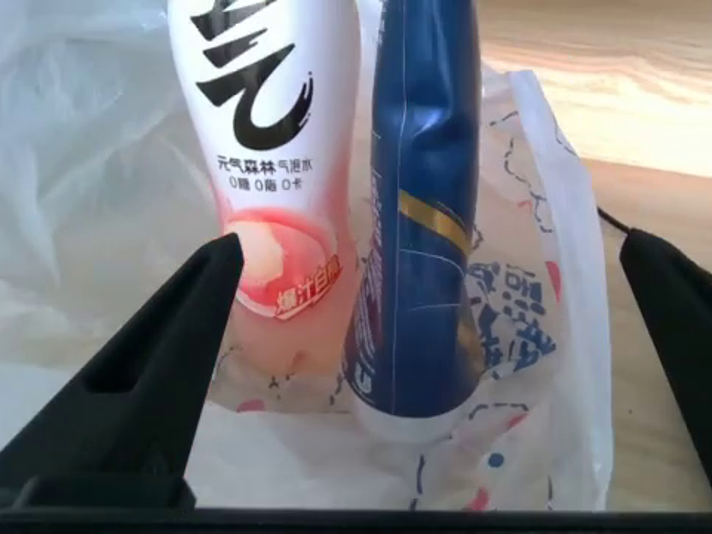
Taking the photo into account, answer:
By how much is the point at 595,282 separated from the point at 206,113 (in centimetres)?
14.8

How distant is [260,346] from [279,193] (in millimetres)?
69

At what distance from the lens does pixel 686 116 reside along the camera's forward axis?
43.5 cm

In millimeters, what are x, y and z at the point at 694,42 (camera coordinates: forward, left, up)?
(404, -299, 199)

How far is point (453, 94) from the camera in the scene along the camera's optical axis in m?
0.108

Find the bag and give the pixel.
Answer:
(48,177)

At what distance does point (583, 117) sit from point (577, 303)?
1.264 ft

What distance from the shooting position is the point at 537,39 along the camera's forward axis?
46.1 centimetres

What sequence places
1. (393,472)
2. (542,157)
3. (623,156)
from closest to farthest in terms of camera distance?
(393,472)
(542,157)
(623,156)

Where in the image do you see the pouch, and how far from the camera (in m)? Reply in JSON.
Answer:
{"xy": [424, 223], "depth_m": 0.126}

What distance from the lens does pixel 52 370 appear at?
9.52 inches

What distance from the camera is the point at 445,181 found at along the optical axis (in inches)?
4.72

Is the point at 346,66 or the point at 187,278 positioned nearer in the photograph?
the point at 187,278

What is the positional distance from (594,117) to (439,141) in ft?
1.440

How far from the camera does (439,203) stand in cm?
12.3

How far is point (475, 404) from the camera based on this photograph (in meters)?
0.198

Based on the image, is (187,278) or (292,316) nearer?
(187,278)

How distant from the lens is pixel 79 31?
199mm

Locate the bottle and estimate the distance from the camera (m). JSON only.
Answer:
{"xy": [276, 134], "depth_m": 0.171}

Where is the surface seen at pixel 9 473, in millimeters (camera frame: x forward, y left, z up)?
(65, 43, -26)
